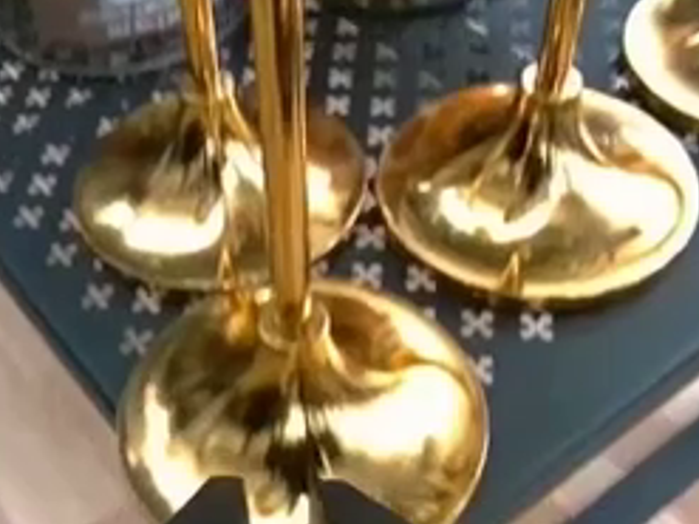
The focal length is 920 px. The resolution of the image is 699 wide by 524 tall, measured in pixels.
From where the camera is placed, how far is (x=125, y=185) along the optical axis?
0.20m

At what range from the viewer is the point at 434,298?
0.19 meters

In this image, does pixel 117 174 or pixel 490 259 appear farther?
pixel 117 174

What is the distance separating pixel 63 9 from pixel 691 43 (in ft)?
0.49

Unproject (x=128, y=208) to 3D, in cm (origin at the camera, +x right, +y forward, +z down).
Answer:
(-4.9, 19.8, -1.2)

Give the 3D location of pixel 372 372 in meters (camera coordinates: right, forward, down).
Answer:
(0.003, 0.156, 0.019)

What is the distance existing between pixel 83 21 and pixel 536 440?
5.94 inches

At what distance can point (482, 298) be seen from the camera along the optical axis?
7.40 inches

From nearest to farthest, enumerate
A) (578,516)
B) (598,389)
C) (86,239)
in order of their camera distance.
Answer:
(598,389) < (86,239) < (578,516)

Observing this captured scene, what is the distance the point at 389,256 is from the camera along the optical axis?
0.649 ft

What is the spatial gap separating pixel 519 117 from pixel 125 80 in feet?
0.36

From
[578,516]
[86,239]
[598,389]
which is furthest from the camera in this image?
[578,516]

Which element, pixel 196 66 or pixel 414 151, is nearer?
pixel 196 66

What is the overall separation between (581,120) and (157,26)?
0.361 feet

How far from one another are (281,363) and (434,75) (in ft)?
0.38

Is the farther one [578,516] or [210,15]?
[578,516]

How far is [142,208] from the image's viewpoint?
0.641 feet

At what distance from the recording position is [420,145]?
0.21m

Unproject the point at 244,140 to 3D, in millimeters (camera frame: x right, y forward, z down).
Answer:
(-23, 195, -25)

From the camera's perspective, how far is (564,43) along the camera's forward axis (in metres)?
0.18

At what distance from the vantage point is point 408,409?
153 mm

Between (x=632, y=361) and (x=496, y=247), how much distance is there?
0.03m

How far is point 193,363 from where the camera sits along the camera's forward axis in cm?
15.6
